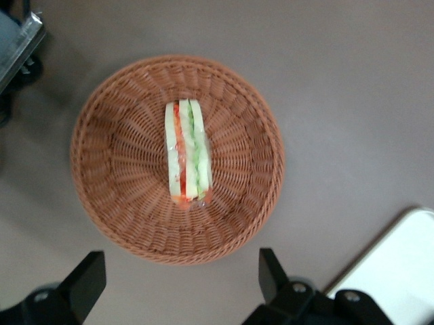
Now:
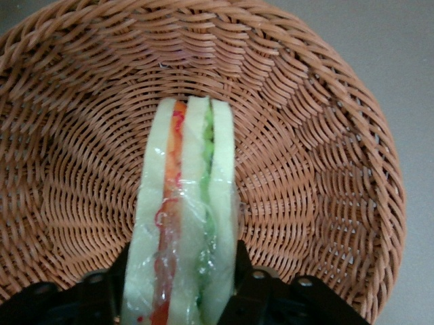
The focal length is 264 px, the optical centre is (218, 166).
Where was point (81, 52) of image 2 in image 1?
[125, 91]
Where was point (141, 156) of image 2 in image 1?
[158, 136]
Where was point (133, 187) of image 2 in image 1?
[157, 152]
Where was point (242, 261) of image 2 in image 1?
on the gripper
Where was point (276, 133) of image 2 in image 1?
[221, 111]
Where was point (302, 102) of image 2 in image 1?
[228, 94]
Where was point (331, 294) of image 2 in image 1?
on the gripper
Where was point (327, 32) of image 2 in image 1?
[237, 59]
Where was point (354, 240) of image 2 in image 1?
[264, 153]
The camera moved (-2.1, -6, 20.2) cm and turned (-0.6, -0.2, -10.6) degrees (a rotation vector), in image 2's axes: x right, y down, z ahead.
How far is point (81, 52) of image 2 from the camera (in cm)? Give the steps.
Same point in image 1: (125, 91)
Lens distortion: small
Corrected for the turn = (125, 91) rotated by (0.6, 0.2, 10.6) degrees = (141, 72)
Shift in x = 141 - 81 = 60 px
Pixels from centre = 141 - 218 = -77 px
Depth = (focal length * move right - pixels from centre * move ahead) / shift = (264 * (-2.1) - (-77) * 20.2) / 60 = (-554.4 - (-1555.4)) / 60 = 1001 / 60 = 16.7 cm
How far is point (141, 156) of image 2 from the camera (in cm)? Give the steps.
Same point in image 1: (158, 136)
Lens distortion: small
Corrected for the turn = (158, 136) rotated by (0.6, 0.2, 10.6) degrees = (166, 123)
Shift in y = 123 - 156 = -33 px
Pixels from centre = 123 - 166 = -43 px
Depth = (focal length * move down - pixels from centre * move ahead) / shift = (264 * (-6) - (-43) * 20.2) / (-33) = (-1584 - (-868.6)) / (-33) = -715.4 / (-33) = 21.7 cm
